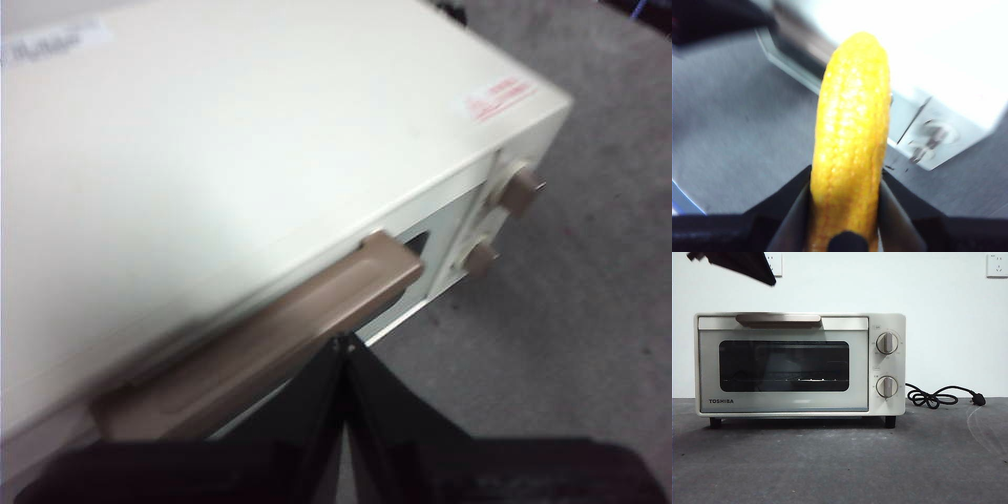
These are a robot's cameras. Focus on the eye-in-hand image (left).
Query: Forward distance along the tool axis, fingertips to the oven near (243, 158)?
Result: Roughly 11.8 centimeters
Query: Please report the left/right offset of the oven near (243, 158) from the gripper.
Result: 4.8 centimeters left
